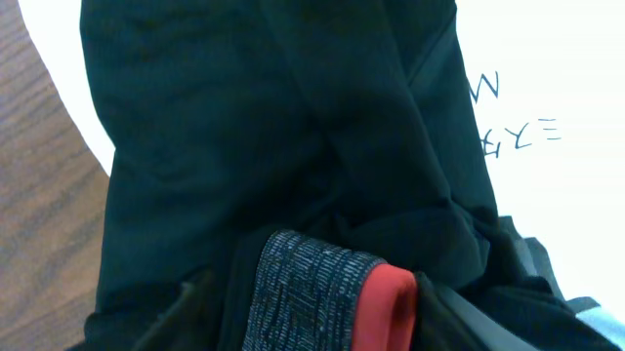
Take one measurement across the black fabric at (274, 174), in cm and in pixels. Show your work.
True size: about 16.0 cm
Edge pixels: (111, 175), (486, 173)
Size in pixels = sqrt((486 - 111)^2 + (175 - 173)^2) = 375 px
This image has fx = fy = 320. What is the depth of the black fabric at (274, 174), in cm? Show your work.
Distance = focal length * true size / size in pixels = 320 * 16.0 / 375 = 13.7 cm
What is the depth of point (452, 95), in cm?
14.1
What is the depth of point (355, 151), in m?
0.120
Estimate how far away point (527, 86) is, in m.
0.150
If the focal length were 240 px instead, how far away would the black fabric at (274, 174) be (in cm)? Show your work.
Distance = focal length * true size / size in pixels = 240 * 16.0 / 375 = 10.2 cm
